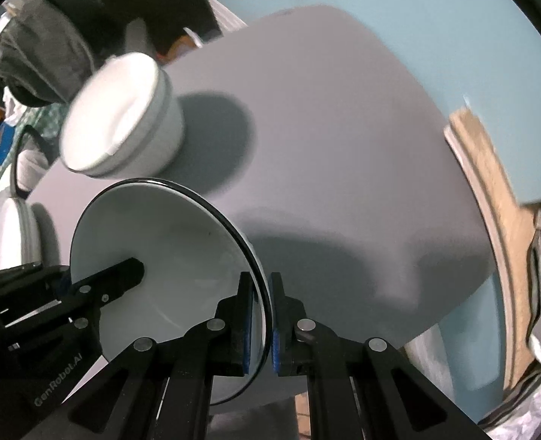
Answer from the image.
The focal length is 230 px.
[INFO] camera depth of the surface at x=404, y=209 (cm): 18.9
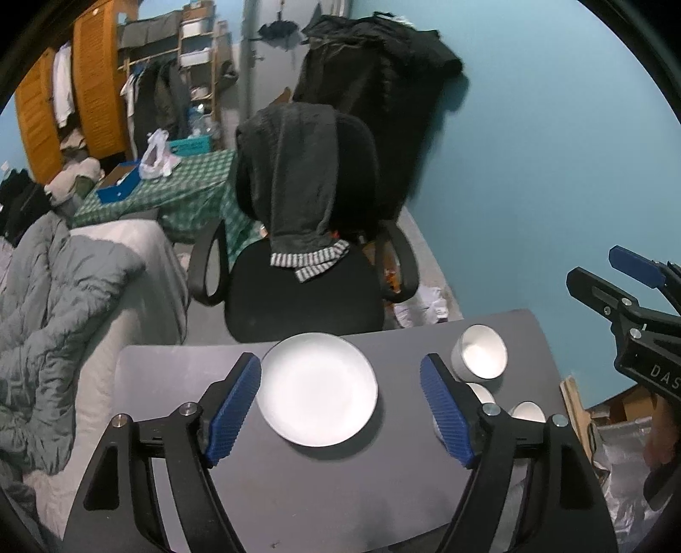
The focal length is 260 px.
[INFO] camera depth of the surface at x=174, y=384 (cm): 34.9
